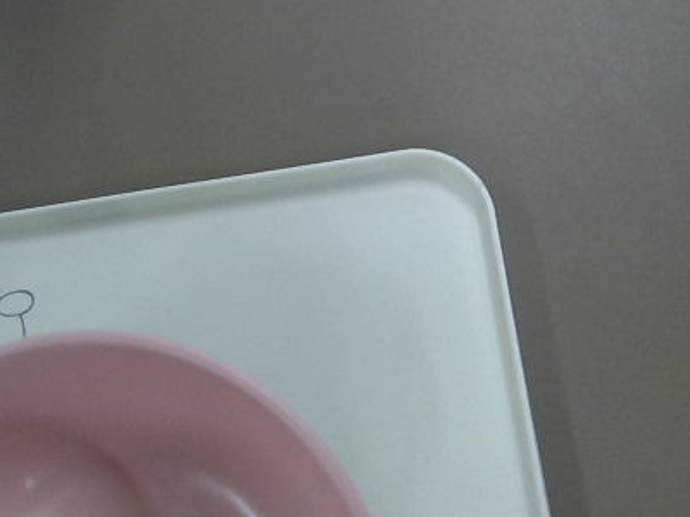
Relative to the camera, point (333,255) sits at a depth of 14.1 inches.
From where the picture was taken, point (238,216) is about 14.6 inches away.
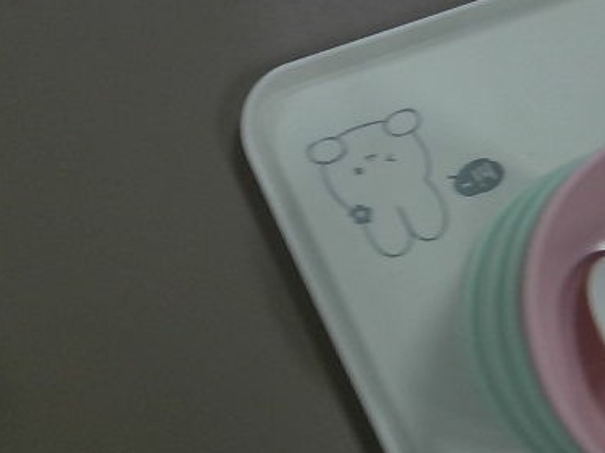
Relative to the camera, point (405,136) sits at a depth of 14.2 inches.
From where the picture was taken, point (273,431) is about 12.6 inches away.
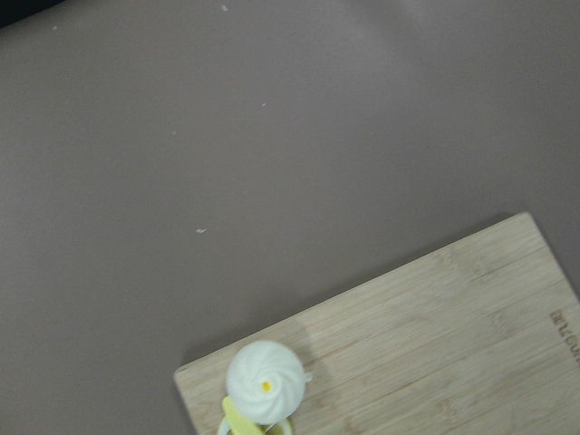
Relative to the camera, point (454,187) sits at a depth of 15.0 inches.
From where the picture was taken, point (328,99) is about 15.5 inches away.
